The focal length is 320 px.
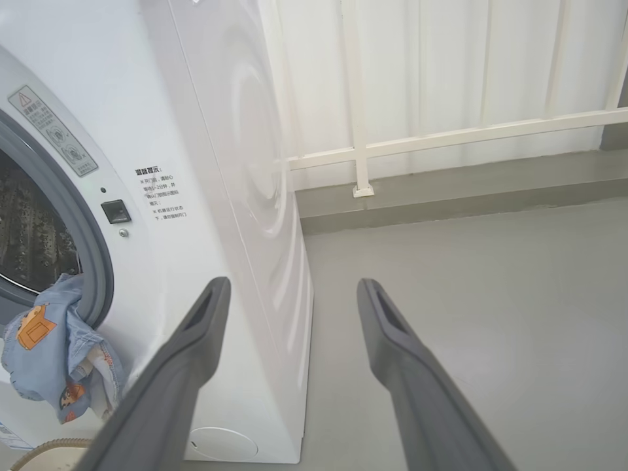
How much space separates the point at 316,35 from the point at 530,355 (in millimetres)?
916

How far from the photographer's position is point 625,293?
0.694 meters

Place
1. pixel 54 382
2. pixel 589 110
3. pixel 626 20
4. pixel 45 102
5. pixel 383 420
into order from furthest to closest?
pixel 589 110 > pixel 626 20 > pixel 383 420 > pixel 54 382 > pixel 45 102

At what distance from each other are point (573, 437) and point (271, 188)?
568 mm

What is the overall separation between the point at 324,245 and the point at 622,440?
732 mm

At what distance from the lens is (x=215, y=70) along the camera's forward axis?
11.33 inches

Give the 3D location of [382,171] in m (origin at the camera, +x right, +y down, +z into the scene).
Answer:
(0.246, -0.232, 1.201)

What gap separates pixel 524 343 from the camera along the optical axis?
0.634 m

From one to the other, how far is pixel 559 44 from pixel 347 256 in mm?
806

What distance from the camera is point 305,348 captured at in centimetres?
62.4

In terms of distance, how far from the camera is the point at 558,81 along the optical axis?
3.062ft

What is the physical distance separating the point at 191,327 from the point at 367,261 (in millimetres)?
865

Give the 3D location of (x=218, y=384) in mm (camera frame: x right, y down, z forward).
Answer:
(-113, 176, 367)

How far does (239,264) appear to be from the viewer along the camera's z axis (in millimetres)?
306

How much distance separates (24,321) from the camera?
32.2 cm

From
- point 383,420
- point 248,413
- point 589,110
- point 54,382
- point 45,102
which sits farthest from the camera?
point 589,110

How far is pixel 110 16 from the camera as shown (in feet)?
0.604

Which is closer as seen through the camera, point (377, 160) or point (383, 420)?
point (383, 420)

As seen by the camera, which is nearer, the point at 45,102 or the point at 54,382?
the point at 45,102

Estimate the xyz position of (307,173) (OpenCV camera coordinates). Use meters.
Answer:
(-0.028, -0.217, 1.141)

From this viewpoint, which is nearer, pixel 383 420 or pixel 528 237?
pixel 383 420

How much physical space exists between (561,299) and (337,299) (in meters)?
0.476

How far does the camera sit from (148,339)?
35.3 cm
